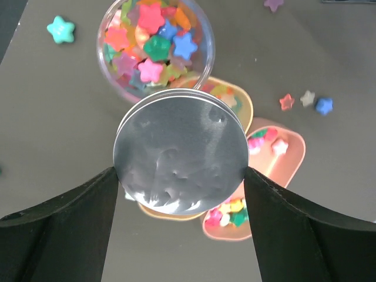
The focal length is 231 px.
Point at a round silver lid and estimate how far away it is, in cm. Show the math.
Position in the image: (182, 150)
Endpoints: (113, 153), (248, 153)
Span in the image = 248 - 113 = 135 px
Real span ≈ 8.3 cm
Depth = focal length · real span / span in the image = 231 · 8.3 / 135 = 14.2 cm
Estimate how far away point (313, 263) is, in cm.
6.9
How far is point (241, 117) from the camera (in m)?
0.281
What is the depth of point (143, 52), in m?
0.207
